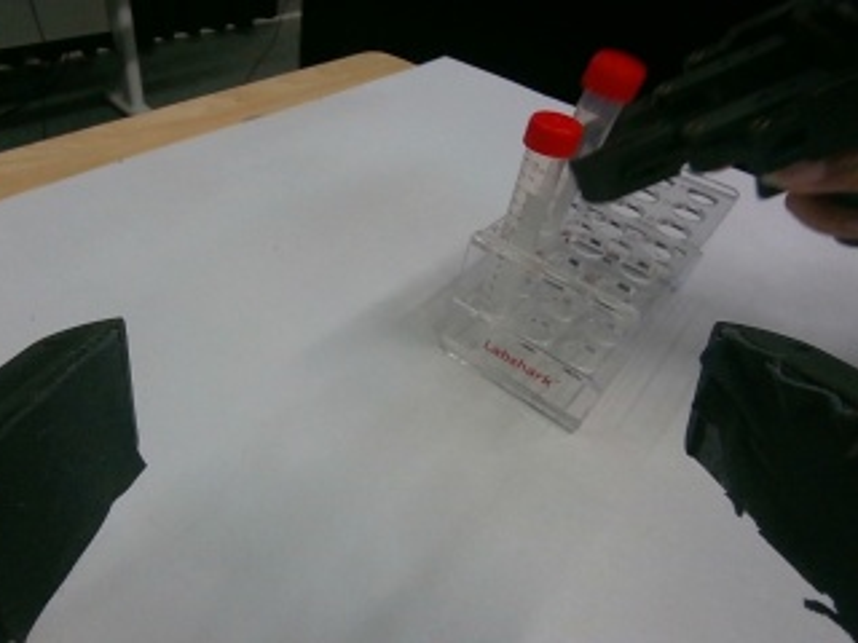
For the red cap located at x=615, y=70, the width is 2.1cm.
